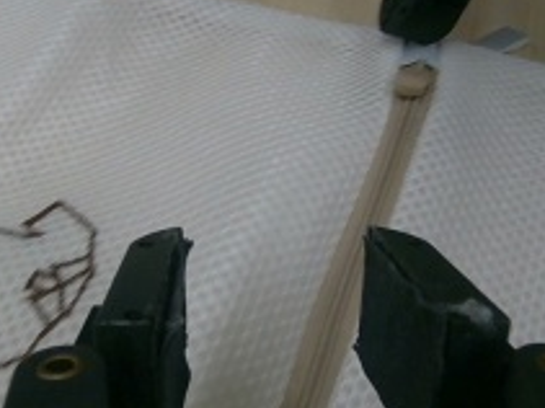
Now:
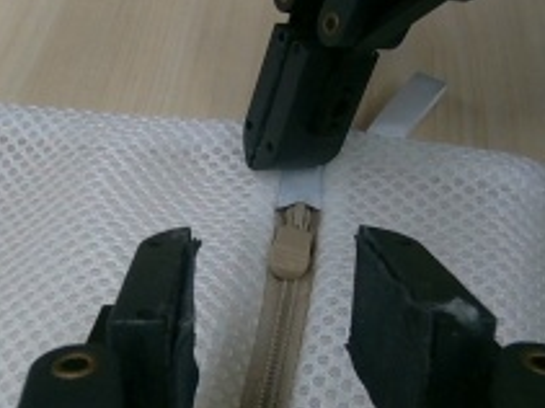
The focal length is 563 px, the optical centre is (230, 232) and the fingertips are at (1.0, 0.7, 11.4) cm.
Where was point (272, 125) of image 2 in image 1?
out of view
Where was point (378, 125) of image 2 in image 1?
[476, 46]
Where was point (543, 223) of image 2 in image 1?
out of view
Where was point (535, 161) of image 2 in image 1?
out of view
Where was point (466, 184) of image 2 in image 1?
[543, 87]
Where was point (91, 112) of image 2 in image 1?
[260, 5]
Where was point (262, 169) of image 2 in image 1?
[392, 33]
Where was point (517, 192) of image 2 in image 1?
out of view
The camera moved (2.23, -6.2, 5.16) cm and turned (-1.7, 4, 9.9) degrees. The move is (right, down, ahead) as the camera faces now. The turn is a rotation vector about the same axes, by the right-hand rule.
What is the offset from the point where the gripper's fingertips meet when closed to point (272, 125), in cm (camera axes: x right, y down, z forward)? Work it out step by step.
Match in image 1: out of view, so can't triangulate
Depth ≈ 14.9 cm
Right of the camera = (x - centre x) · depth / focal length = (272 - 230) · 14.9 / 563 = 1.1 cm
Down from the camera = (y - centre y) · depth / focal length = (125 - 232) · 14.9 / 563 = -2.8 cm
Offset = (right, down, depth) - fingertips = (1.1, -2.8, 14.9) - (1.0, 0.7, 11.4) = (0.1, -3.5, 3.5) cm
If I closed now, would that point be between the fingertips? no
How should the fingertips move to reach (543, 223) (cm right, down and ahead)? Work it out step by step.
Match in image 1: out of view, so can't triangulate
Depth ≈ 15.1 cm
Right of the camera = (x - centre x) · depth / focal length = (543 - 230) · 15.1 / 563 = 8.4 cm
Down from the camera = (y - centre y) · depth / focal length = (223 - 232) · 15.1 / 563 = -0.2 cm
Offset = (right, down, depth) - fingertips = (8.4, -0.2, 15.1) - (1.0, 0.7, 11.4) = (7.4, -0.9, 3.7) cm
If I closed now, would that point be between the fingertips? no
